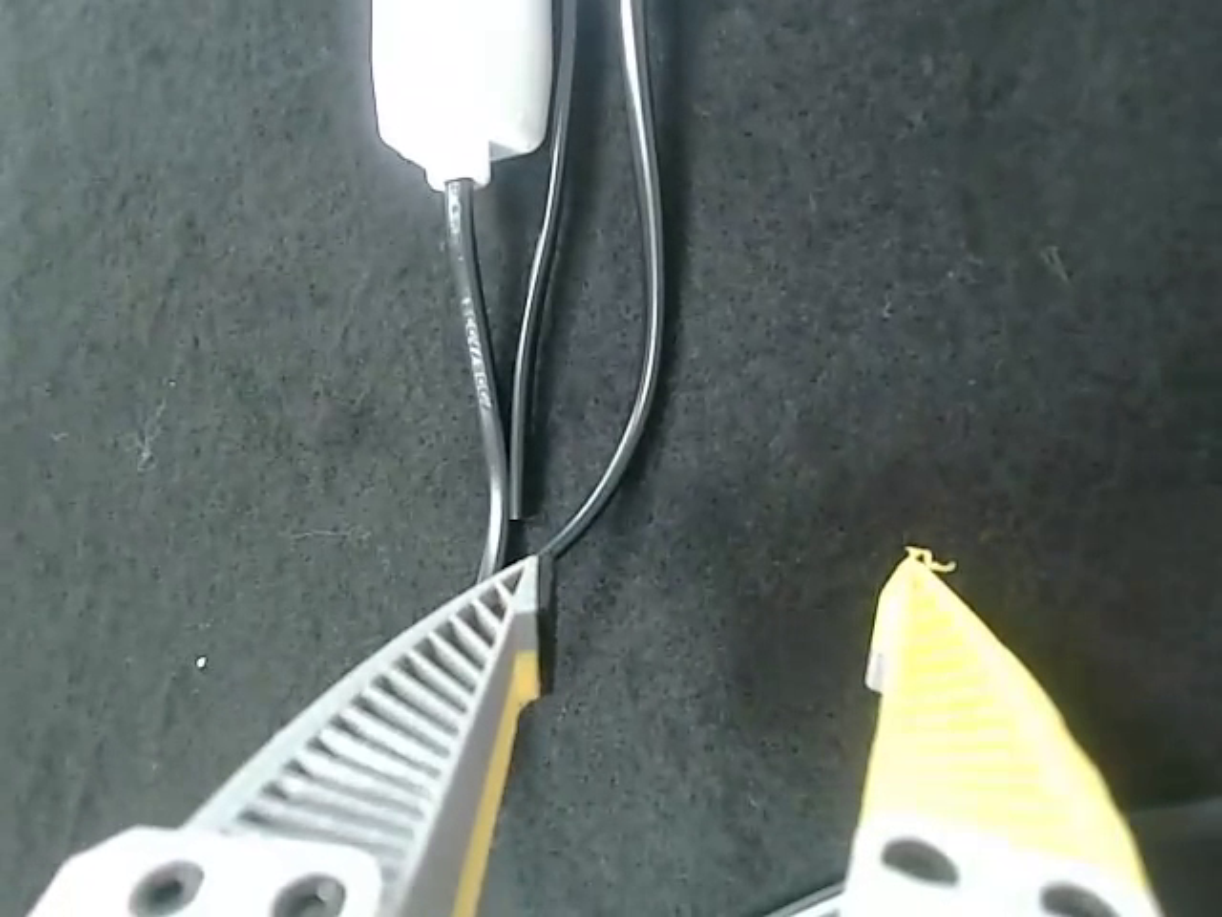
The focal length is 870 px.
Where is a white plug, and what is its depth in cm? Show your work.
Position in the image: (461, 65)
Endpoints: (375, 95), (548, 95)
Size in pixels = 548 - 375 = 173 px
Real size ~ 3.2 cm
Depth = focal length * real size / size in pixels = 870 * 3.2 / 173 = 16.1 cm
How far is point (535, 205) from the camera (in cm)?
16.4
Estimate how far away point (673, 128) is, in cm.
15.4
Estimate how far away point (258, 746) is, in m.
0.180
